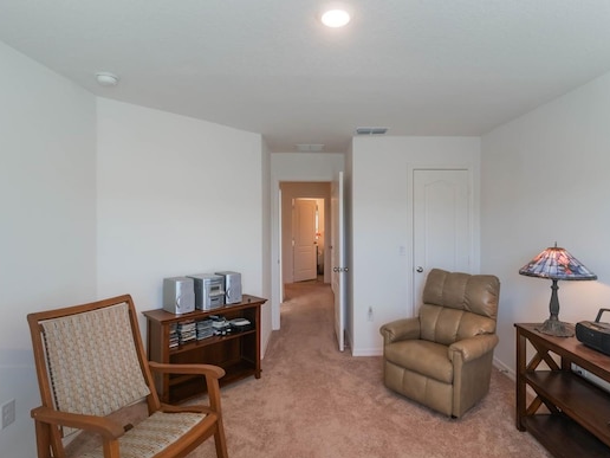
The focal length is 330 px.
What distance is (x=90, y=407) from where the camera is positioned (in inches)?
67.6

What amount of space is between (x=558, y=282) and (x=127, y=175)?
11.3ft

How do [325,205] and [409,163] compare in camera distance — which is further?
[325,205]

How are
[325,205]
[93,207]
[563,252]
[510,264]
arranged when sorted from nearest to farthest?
[563,252] < [93,207] < [510,264] < [325,205]

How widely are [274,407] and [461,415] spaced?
136cm

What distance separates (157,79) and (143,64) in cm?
21

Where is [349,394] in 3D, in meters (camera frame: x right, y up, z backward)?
(0.37, -1.36, -2.70)

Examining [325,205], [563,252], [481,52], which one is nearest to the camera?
[481,52]

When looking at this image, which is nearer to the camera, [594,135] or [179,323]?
[594,135]

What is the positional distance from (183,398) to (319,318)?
2571 millimetres

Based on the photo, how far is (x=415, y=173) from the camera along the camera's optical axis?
3.54 m

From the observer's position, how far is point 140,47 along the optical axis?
67.9 inches

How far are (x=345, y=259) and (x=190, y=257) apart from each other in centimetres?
177

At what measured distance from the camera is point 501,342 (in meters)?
3.14

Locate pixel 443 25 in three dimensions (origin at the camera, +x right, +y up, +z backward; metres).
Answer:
(0.64, 0.94, -1.48)

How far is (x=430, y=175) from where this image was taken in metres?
3.54

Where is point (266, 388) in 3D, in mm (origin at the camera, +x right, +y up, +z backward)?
(-326, -1366, -2823)

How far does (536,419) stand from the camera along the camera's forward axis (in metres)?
2.18

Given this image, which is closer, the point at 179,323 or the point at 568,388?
the point at 568,388

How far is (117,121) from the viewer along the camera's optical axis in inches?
100

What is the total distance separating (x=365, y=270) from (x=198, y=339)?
180 cm

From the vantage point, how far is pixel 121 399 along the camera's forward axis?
1.84 m

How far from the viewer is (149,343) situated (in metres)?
2.65
